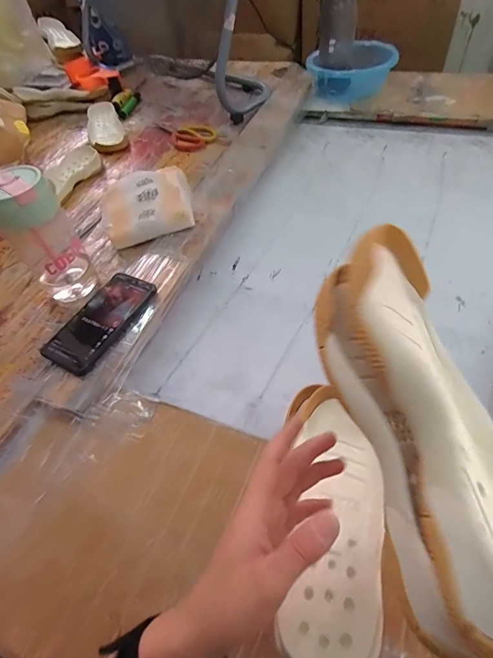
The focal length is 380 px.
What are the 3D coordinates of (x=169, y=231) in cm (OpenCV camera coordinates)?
(-13.1, -16.5, 64.4)

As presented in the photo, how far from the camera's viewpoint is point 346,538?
1.054 ft

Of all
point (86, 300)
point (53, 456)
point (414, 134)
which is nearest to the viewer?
point (53, 456)

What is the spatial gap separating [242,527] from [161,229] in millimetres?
518

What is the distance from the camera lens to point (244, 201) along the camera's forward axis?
0.77 metres

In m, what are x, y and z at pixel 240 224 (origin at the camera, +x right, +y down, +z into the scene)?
(-0.012, -0.204, 0.740)

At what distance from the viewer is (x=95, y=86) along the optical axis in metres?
1.03

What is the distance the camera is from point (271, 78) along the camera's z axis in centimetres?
105.0

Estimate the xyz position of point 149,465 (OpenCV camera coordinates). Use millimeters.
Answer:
(-109, 153, 425)

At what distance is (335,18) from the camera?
865mm

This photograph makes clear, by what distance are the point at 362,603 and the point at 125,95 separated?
120.1cm

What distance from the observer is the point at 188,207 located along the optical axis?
0.64 m

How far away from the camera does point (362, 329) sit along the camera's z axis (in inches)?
8.91

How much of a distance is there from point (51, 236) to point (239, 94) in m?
0.66

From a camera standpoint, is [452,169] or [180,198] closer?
[180,198]

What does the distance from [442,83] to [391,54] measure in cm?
15.2

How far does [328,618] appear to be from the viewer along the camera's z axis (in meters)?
0.28

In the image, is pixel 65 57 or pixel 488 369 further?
pixel 65 57

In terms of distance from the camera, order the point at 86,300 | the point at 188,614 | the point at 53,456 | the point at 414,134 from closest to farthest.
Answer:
1. the point at 188,614
2. the point at 53,456
3. the point at 86,300
4. the point at 414,134

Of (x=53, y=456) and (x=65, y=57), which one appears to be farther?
(x=65, y=57)

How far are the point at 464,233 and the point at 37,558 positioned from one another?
771mm

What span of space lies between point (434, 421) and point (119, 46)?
1421mm

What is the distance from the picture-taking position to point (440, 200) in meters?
0.72
